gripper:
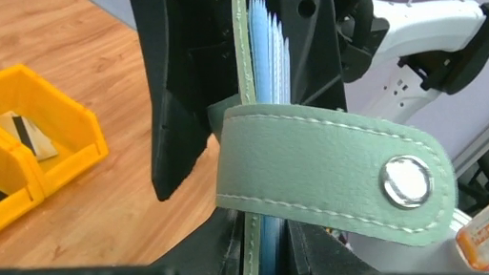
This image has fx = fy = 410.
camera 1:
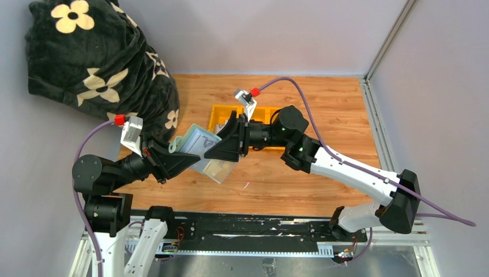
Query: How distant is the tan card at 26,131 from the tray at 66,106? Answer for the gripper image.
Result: 8.1 cm
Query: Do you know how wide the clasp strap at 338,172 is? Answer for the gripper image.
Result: 2.2 cm
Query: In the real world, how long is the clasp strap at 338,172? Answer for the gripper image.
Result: 5.0 cm
